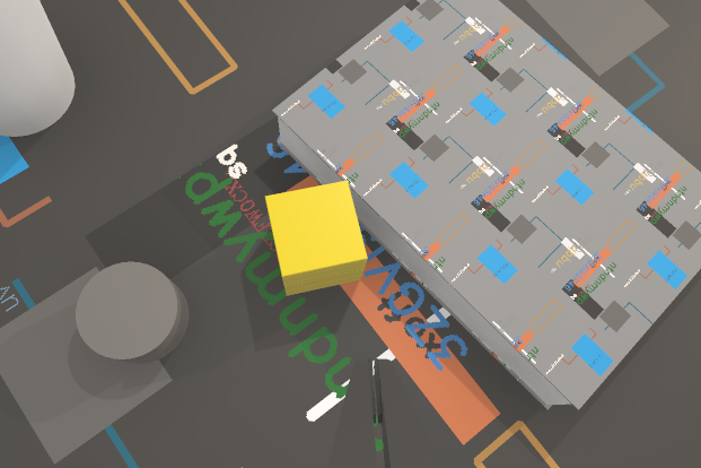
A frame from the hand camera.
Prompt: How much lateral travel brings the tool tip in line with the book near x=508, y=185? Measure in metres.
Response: Right: 0.069 metres

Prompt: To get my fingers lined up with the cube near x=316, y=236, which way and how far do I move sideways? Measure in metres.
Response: Left: 0.024 metres

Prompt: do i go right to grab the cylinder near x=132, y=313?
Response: Nope

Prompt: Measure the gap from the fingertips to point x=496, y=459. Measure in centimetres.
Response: About 9.6 centimetres

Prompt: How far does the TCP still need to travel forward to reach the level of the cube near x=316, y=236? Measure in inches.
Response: About 1.9 inches

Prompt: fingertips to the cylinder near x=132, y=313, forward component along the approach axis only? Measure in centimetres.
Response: About 3.7 centimetres

